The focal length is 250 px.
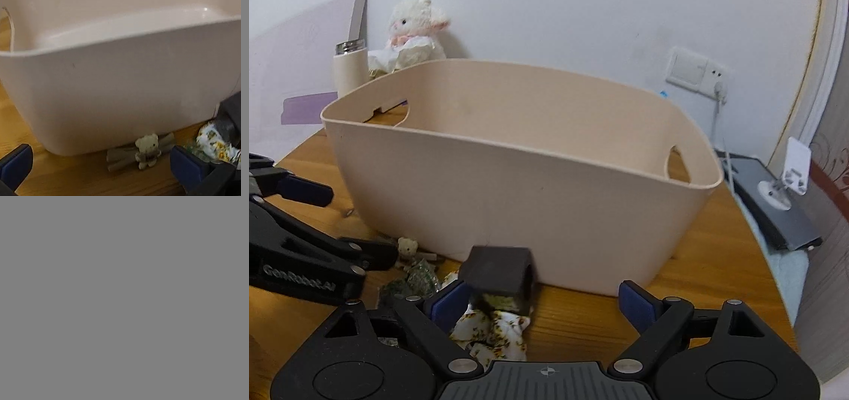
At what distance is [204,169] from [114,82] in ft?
0.212

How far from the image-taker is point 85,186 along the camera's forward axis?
7.36 inches

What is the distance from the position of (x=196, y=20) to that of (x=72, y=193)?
28.7 cm

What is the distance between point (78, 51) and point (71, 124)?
6.1 cm

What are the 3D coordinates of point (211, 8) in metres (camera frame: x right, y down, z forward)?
(0.143, -0.137, 0.347)

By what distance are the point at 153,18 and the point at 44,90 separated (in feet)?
0.833

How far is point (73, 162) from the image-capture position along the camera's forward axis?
20.1cm

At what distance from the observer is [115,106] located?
15.0cm

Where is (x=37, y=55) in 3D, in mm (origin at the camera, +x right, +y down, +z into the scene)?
(-37, -19, 105)

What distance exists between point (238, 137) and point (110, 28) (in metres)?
0.220

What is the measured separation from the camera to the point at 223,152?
18.6cm

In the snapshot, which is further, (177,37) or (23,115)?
(23,115)

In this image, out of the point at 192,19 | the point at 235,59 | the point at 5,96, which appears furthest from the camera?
the point at 192,19

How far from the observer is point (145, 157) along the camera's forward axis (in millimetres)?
190

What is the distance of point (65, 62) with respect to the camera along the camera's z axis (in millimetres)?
113

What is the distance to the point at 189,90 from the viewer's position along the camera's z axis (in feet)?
0.524

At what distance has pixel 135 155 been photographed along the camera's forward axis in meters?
0.191

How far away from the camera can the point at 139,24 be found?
329mm

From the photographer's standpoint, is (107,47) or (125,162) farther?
(125,162)

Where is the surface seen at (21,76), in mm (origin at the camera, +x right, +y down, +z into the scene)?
(-49, -10, 116)

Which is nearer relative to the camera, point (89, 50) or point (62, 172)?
point (89, 50)

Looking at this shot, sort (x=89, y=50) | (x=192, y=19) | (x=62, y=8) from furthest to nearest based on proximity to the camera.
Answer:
(x=192, y=19) > (x=62, y=8) > (x=89, y=50)

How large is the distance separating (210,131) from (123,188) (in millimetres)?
87
